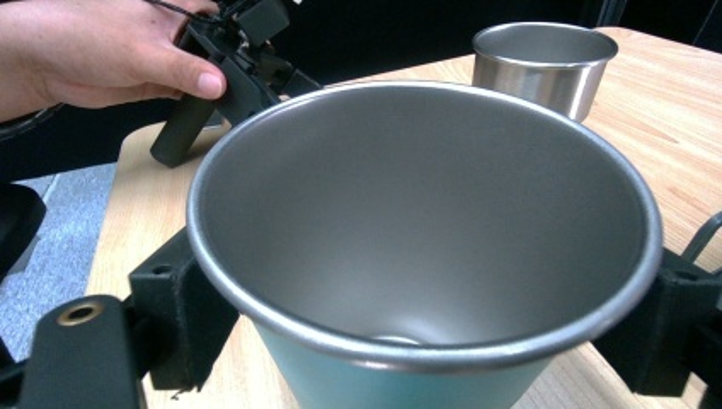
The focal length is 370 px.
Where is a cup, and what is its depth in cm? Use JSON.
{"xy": [540, 63], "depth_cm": 18.6}
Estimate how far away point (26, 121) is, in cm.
23.8
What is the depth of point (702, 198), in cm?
22.5
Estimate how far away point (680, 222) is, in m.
0.211
